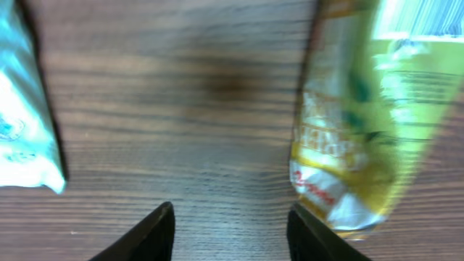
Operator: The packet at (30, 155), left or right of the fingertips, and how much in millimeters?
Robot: left 106 millimetres
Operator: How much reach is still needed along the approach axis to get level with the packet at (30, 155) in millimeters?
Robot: 34 millimetres
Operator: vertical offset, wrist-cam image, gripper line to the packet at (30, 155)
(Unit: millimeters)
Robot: up 7 millimetres
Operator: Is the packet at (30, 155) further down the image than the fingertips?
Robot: no
